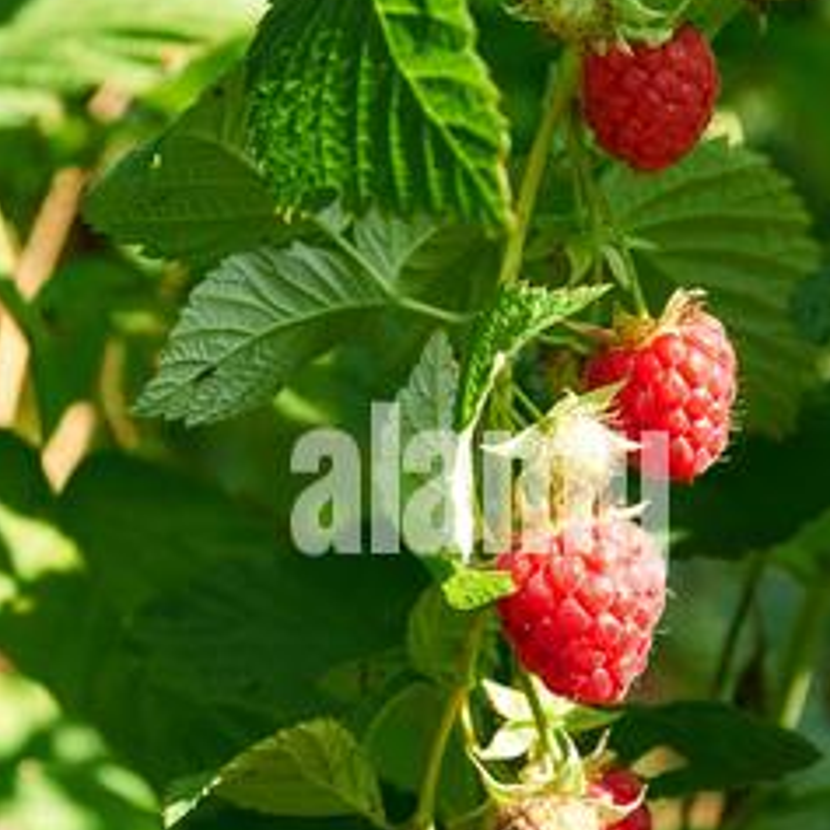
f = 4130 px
camera depth of the ripe red raspberry at pixel (670, 386) (millimetres):
453
the ripe red raspberry at pixel (670, 386) width, estimated (millimetres):
16
the raspberry cluster at pixel (579, 649) depth from viewpoint (millimetres):
441
